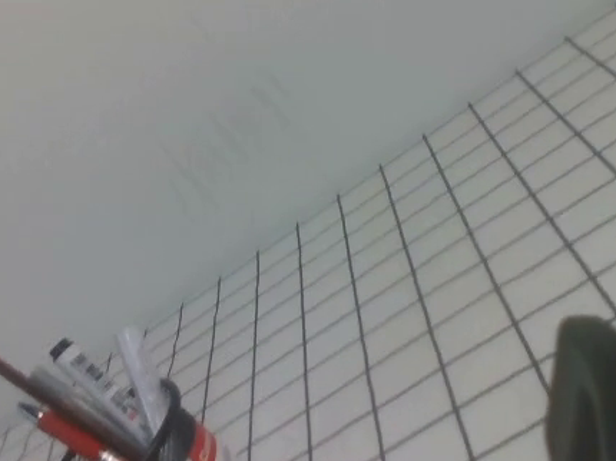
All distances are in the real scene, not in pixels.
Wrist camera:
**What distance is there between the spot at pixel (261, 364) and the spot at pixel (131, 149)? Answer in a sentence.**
The segment joining the spot at pixel (261, 364) and the spot at pixel (131, 149) has a length of 25.1 centimetres.

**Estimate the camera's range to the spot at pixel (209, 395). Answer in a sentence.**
Looking through the camera, the spot at pixel (209, 395) is about 66.3 centimetres away.

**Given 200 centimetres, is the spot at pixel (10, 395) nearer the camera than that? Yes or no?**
yes

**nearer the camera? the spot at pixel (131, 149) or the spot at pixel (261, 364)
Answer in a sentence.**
Of the spot at pixel (131, 149) and the spot at pixel (261, 364), the shallower in depth is the spot at pixel (261, 364).

